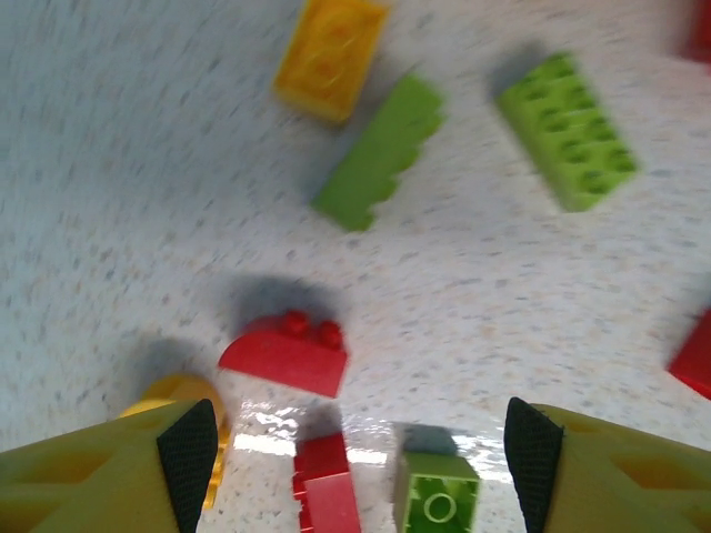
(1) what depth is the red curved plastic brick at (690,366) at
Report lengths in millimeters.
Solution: 207 millimeters
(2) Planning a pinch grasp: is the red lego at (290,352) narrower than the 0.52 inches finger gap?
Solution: no
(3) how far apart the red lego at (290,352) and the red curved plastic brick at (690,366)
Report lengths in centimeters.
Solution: 19.3 centimeters
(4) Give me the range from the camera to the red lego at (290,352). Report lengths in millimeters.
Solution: 165 millimeters
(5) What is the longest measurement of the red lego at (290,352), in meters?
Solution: 0.041 meters
